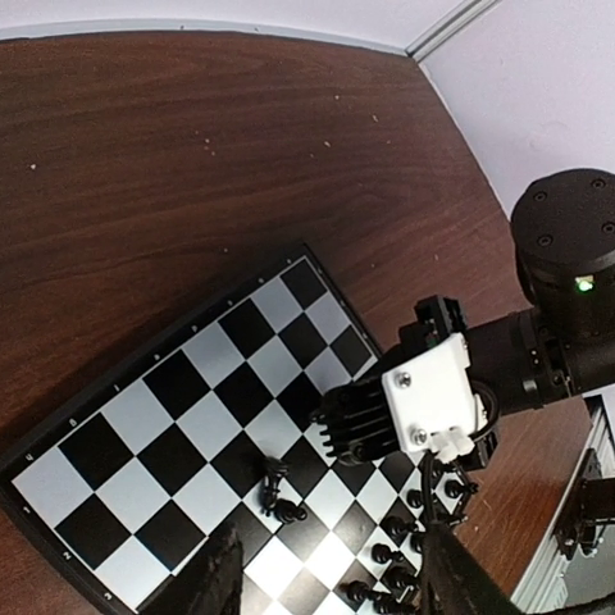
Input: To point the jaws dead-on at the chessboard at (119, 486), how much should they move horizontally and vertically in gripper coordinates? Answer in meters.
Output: 0.116 meters to the left, 0.080 meters down
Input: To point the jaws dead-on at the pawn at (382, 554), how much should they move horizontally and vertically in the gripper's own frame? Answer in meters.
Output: 0.037 meters to the right, 0.189 meters down
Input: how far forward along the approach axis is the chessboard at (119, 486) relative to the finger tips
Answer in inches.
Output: 3.4 inches
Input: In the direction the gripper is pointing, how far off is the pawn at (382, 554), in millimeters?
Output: 127 millimeters
